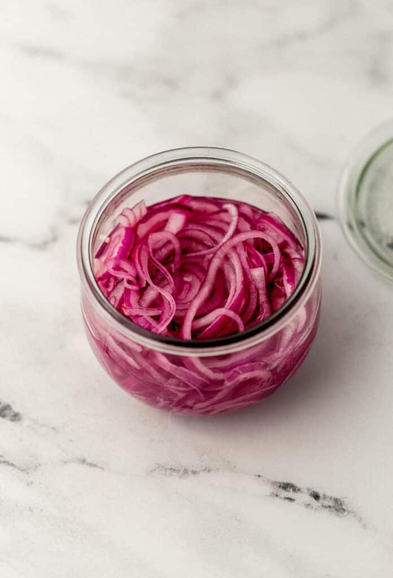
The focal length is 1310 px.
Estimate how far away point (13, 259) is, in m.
0.662
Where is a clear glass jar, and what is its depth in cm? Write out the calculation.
Position in the image: (212, 358)
Opposite edges: (197, 147), (204, 413)
Span in pixels = sqrt((204 - 197)^2 + (413 - 147)^2) = 266 px
True span ≈ 11.6 cm
Distance from the camera = focal length * true span / span in pixels = 1310 * 11.6 / 266 = 57.1 cm
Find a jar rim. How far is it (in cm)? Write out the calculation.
Position in the image: (229, 164)
Opposite edges: (77, 242), (319, 258)
Span in pixels = sqrt((319 - 77)^2 + (258 - 242)^2) = 243 px
True span ≈ 10.5 cm
Distance from the camera = focal length * true span / span in pixels = 1310 * 10.5 / 243 = 56.6 cm
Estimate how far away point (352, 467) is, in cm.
60.1
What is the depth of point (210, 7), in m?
0.740
